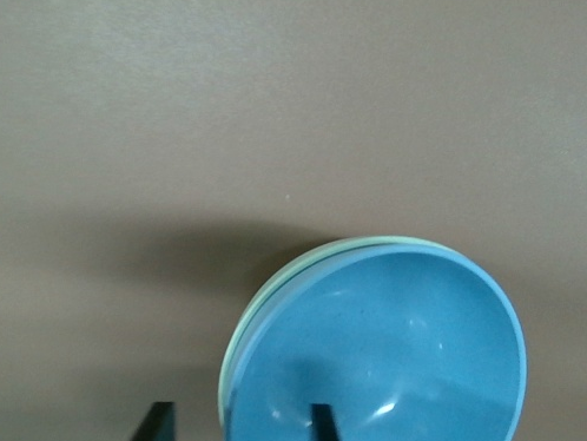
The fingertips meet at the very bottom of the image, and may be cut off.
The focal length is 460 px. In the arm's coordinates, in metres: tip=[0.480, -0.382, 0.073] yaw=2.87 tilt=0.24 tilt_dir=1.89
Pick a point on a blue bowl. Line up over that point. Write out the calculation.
Blue bowl: at (396, 357)
Where the gripper would land: (239, 412)
Gap right in the image ≈ 0.075 m
Gap up in the image ≈ 0.000 m
Image right, in the arm's axes = (cos(yaw), sin(yaw)) = (cos(2.87), sin(2.87)) = (-0.963, 0.268)
Image up, in the arm's axes = (-sin(yaw), cos(yaw)) = (-0.268, -0.963)
Move = gap right · image right + gap up · image up = 0.075 · (-0.963, 0.268) + 0.000 · (-0.268, -0.963) = (-0.072, 0.020) m
Target = tip + move = (0.480, -0.382) + (-0.072, 0.020) = (0.408, -0.362) m
Distance to move = √((-0.072)² + 0.020²) = 0.075 m
Lined up before the move (within 0.02 m)? 0.075 ≥ 0.02, so no
